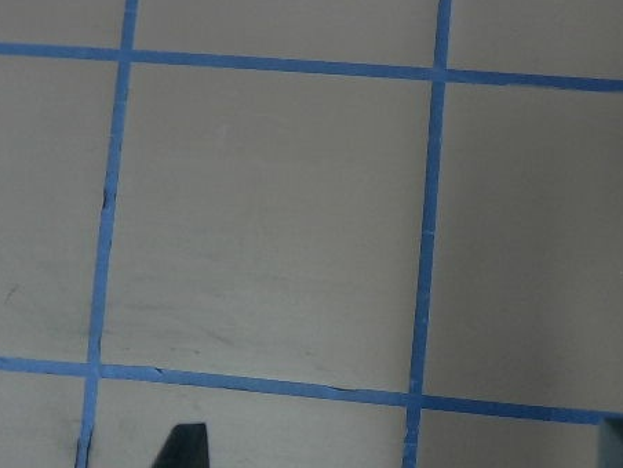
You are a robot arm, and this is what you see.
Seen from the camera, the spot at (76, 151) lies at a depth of 50 cm.
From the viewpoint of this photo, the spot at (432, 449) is 46 cm away.
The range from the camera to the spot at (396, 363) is 47 cm.
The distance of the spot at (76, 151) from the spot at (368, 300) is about 25 cm.
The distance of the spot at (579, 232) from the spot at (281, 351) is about 23 cm.
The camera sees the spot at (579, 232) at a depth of 45 cm.
